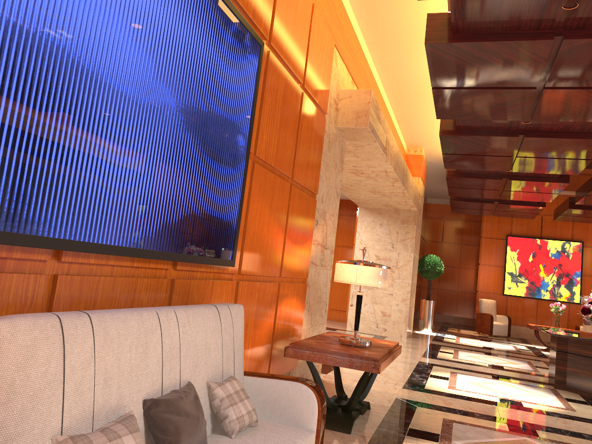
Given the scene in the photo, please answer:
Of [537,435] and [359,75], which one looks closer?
[537,435]

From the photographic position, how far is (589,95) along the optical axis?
5267mm

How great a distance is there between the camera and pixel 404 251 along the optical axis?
36.6 feet

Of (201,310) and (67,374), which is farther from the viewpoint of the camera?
(201,310)

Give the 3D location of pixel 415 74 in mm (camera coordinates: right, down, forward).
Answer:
(1752, -1859, 7519)

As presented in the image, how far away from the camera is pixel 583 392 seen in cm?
658

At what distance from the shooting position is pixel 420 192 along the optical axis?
457 inches

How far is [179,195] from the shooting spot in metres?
2.49

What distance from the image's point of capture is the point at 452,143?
7.61m

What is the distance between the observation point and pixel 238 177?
3.11 meters

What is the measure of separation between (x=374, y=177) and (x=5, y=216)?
6.84 metres

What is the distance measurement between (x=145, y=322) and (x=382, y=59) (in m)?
6.00

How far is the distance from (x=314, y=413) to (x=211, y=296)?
87 cm

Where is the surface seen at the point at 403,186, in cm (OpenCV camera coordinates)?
(182, -25, 864)

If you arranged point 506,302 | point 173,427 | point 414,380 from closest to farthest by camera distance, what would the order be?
point 173,427
point 414,380
point 506,302

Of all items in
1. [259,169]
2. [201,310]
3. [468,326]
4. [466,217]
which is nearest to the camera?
[201,310]

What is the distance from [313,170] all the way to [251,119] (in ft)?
5.26

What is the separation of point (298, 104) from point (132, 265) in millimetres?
2334

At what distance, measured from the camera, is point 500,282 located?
1480 centimetres

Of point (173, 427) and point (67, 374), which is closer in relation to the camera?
point (67, 374)

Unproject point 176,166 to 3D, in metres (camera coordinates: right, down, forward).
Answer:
(-0.57, -0.17, 2.44)

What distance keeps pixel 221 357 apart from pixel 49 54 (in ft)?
5.04

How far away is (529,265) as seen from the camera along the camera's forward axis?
47.9ft
